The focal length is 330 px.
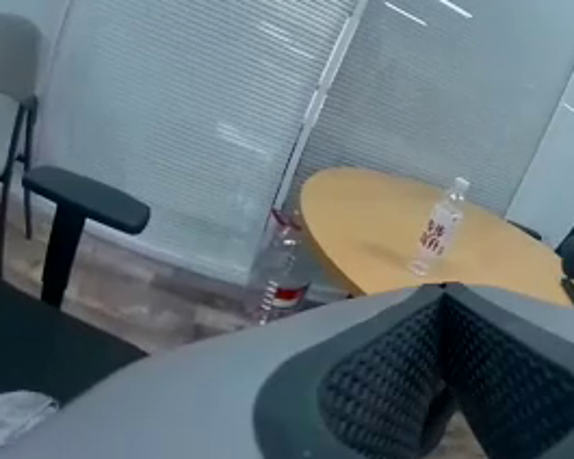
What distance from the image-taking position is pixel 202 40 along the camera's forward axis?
1188mm

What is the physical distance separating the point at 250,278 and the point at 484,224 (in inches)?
39.10

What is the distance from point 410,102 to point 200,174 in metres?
0.920

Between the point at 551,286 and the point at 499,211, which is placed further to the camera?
the point at 499,211

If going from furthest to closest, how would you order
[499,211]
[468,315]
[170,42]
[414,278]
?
1. [499,211]
2. [170,42]
3. [414,278]
4. [468,315]

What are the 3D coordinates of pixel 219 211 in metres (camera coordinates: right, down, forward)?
(-0.286, -0.073, 1.527)

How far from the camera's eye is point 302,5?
108.3cm

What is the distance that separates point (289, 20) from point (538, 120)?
1.230 metres

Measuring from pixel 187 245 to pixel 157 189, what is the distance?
28.0 cm

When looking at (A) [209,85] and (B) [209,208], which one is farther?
(B) [209,208]

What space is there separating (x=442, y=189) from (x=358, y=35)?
0.760m

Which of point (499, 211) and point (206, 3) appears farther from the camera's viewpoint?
point (499, 211)

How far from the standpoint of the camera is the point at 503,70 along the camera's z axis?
1075 mm

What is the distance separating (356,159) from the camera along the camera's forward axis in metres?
1.350

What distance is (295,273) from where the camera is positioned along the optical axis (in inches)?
54.09

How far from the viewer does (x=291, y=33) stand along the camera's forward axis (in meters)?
1.140

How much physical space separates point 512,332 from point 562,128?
1734mm

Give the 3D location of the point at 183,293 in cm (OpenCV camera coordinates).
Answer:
(-43.8, 27.1, 153.1)

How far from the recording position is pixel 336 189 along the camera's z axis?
0.976 meters

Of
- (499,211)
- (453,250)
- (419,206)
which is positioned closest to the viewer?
(453,250)

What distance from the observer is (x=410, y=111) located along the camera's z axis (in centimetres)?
122.2

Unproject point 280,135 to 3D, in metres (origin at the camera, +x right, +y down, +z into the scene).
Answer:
(-0.039, -0.368, 1.340)

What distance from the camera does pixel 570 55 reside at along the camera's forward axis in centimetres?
97.9
